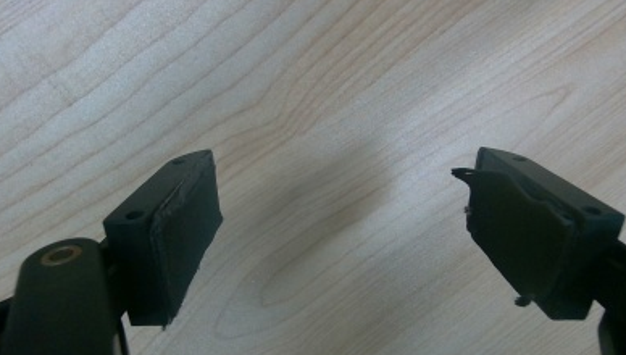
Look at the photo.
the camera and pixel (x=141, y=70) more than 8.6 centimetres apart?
Yes.

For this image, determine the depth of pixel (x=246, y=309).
About 13.8 centimetres from the camera.

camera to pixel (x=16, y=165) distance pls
The depth is 12.6 centimetres.

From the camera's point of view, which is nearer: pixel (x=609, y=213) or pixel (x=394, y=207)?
Pixel (x=609, y=213) is closer to the camera.

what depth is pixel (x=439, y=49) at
Maybe 13.6 centimetres.

